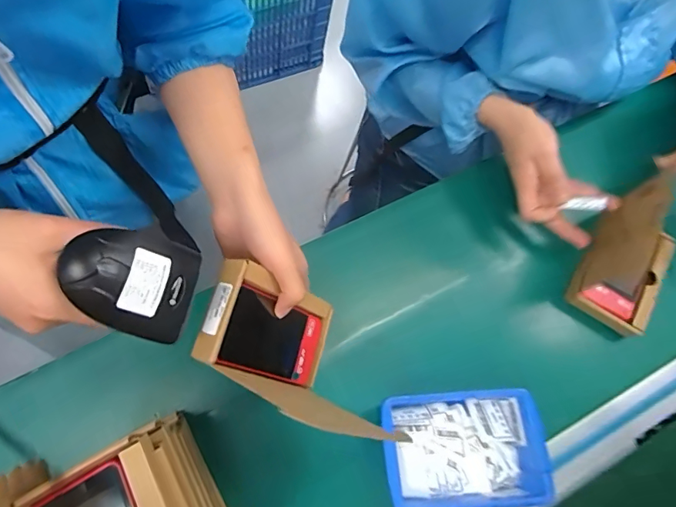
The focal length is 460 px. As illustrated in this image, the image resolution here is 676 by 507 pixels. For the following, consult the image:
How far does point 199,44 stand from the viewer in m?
0.328

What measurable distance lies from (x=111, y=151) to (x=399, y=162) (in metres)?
0.498

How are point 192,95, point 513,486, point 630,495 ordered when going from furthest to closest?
point 630,495, point 513,486, point 192,95

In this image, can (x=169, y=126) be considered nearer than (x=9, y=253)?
No

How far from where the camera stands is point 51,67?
24.4cm

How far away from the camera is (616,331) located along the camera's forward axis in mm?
540

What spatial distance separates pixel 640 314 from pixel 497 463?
9.02 inches

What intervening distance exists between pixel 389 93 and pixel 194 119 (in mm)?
351

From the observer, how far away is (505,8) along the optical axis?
465 millimetres

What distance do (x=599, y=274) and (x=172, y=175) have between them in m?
0.463

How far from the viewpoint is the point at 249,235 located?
36.7cm

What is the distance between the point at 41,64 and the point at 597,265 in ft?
1.732

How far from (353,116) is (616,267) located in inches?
44.15

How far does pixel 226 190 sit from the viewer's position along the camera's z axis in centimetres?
36.6

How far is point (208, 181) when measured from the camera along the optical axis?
36.9 cm

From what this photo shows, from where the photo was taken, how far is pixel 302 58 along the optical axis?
4.785 ft

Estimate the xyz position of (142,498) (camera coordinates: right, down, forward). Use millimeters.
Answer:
(-115, 142, 269)

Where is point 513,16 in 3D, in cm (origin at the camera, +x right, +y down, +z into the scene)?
(17.6, -24.2, 46.7)

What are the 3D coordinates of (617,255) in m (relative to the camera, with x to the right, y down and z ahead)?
(0.278, -0.001, 0.494)

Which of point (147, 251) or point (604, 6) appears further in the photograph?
point (604, 6)

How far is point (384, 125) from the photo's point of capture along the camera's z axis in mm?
737

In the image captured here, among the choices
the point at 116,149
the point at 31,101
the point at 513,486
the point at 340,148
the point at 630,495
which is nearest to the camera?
the point at 31,101
